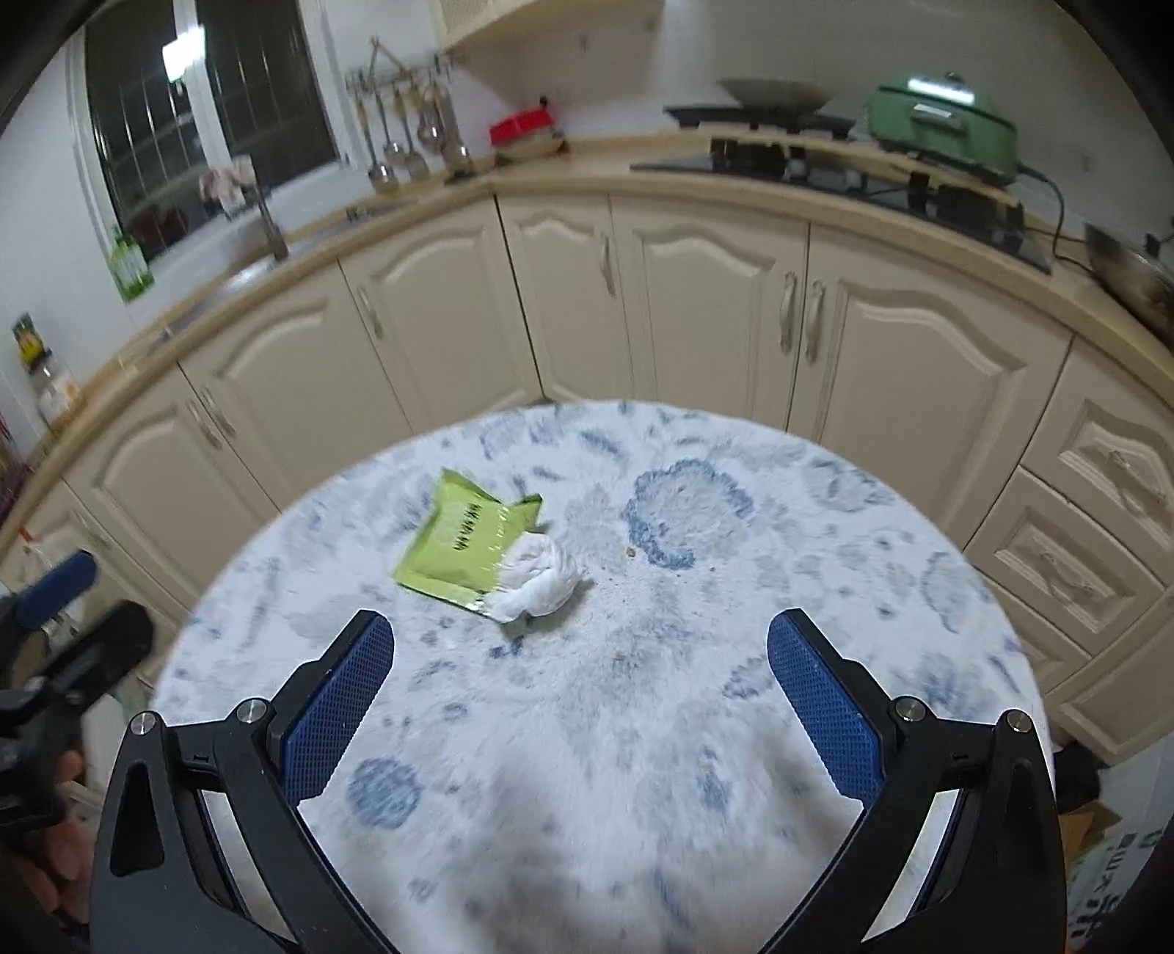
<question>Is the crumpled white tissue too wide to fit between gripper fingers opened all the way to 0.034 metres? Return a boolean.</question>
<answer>True</answer>
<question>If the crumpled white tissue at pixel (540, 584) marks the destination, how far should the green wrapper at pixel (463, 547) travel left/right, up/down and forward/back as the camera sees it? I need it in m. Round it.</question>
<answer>right: 0.05, then down: 0.01, then back: 0.04</answer>
